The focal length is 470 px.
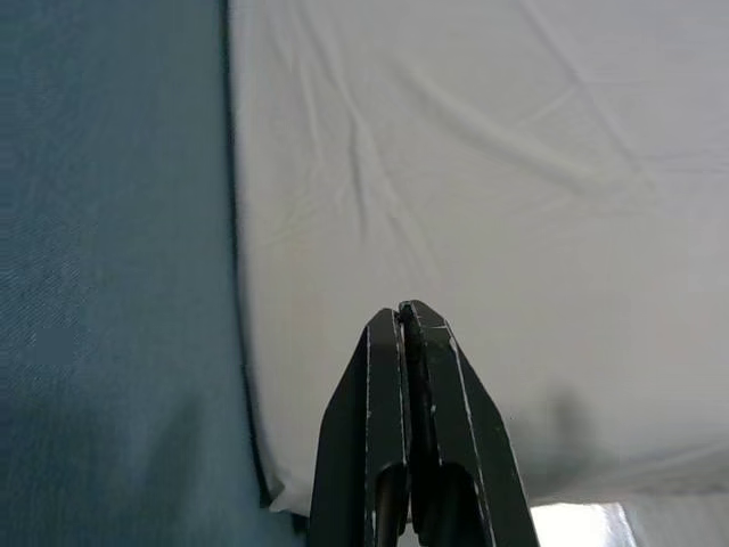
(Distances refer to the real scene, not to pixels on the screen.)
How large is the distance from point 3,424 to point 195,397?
162 mm

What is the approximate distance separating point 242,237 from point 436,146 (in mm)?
222

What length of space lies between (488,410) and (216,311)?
34.5cm

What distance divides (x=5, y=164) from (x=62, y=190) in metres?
0.031

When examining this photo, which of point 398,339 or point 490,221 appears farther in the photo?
point 490,221

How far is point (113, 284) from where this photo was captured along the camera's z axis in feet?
0.720

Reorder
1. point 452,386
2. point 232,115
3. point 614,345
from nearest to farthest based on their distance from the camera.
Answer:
1. point 452,386
2. point 614,345
3. point 232,115

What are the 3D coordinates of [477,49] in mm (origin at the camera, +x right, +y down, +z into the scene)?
(129, -270, 560)

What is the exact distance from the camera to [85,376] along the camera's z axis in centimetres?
18.6

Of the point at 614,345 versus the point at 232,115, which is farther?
the point at 232,115

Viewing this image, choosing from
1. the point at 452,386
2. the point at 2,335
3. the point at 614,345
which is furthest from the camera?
the point at 614,345

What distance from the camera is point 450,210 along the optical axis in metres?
0.455

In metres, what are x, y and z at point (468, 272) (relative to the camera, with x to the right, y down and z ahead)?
(0.089, -0.001, 0.423)

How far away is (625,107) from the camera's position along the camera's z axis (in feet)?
1.629

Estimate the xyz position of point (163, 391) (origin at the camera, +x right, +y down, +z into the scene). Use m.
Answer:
(-0.114, 0.065, 0.254)

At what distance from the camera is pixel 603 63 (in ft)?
1.745

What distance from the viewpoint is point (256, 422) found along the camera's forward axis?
15.08 inches

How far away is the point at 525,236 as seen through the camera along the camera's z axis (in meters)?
0.436

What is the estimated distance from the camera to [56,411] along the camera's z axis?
16.5cm

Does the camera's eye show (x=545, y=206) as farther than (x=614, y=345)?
Yes

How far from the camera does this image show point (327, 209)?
463 mm

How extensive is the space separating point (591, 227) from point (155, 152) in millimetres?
373

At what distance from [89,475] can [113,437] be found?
2.1 centimetres
